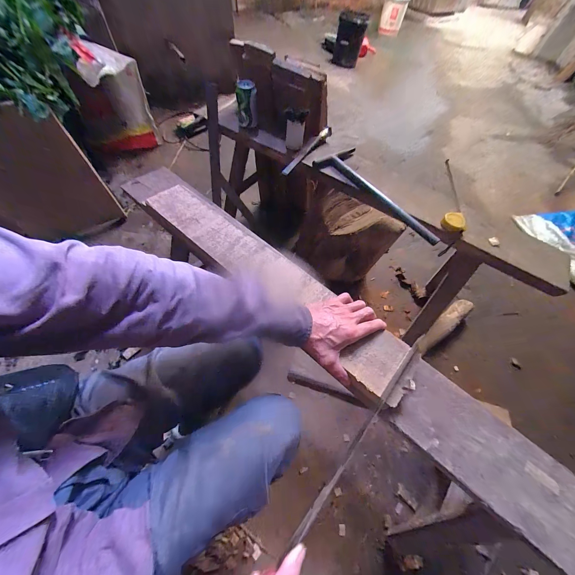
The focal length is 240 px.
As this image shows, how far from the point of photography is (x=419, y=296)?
3.573ft

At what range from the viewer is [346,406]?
0.83 m

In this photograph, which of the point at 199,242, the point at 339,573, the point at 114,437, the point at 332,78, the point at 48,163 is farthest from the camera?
the point at 332,78

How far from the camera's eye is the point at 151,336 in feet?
0.97

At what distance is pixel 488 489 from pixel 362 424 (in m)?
0.47

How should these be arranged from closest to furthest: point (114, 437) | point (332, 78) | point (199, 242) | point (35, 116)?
point (114, 437), point (199, 242), point (35, 116), point (332, 78)

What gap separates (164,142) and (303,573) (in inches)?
77.77

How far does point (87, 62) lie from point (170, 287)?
1158 millimetres

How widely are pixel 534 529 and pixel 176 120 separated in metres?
2.08

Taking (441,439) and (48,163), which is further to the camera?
(48,163)

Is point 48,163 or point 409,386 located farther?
point 48,163

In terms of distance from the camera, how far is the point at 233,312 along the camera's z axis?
32.2 cm

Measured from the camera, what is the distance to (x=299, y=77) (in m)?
0.74

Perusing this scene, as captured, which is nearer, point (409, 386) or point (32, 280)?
point (32, 280)

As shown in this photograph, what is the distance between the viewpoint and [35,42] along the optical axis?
0.67 m

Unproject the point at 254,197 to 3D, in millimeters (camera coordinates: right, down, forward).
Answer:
(-169, -458, 1231)

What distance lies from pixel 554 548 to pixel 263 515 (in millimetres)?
610

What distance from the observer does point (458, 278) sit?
2.415 feet

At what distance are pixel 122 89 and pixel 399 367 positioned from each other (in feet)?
5.78

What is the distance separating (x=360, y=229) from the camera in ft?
2.76

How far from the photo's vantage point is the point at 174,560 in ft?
0.94

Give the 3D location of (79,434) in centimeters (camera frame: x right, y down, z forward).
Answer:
(-29.4, 20.7, 34.2)

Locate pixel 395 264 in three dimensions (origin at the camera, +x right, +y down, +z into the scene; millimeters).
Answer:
(534, -115, 1198)
